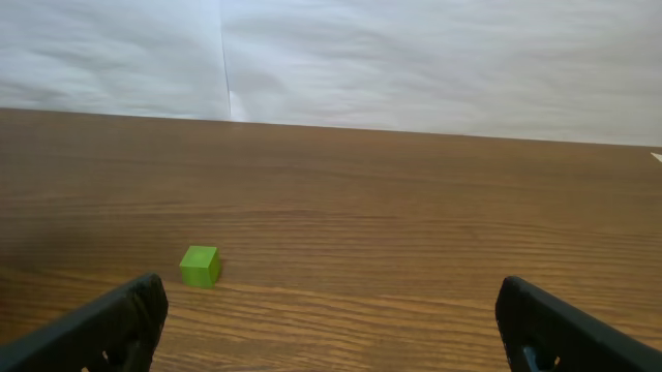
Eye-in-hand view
depth check: the surface at <550, 254> vs the green cube @ <200, 265>, which is farther
Use a full sentence.
Out of the surface at <550, 254> and the green cube @ <200, 265>, the one further from the camera is the surface at <550, 254>.
which is deeper the surface at <110, 224> or the wall @ <414, 62>
Use a full sentence.
Looking at the surface at <110, 224> and the wall @ <414, 62>, the one further back is the wall @ <414, 62>.
Quick one: depth of the surface at <506, 68>? Roughly is fine. Use a full sentence.
The estimated depth of the surface at <506, 68> from the camera is 572 millimetres.
Distance of the green cube @ <200, 265> relative to the wall @ <414, 62>? Roughly is fine. Use a full sentence.
The actual distance between the wall @ <414, 62> and the green cube @ <200, 265> is close to 474 millimetres.
From the camera's point of view, is the surface at <302, 274> more than 200 millimetres away?
Yes
Give the depth of the surface at <310, 261> relative to the camera. Roughly is fine. Use a full sentence.
The range from the camera to the surface at <310, 261> is 348 millimetres.
How much distance separates the camera from the surface at <594, 45>? Roughly is fine. Use a full sentence.
From the viewpoint of this photo, the surface at <594, 45> is 544 millimetres away.
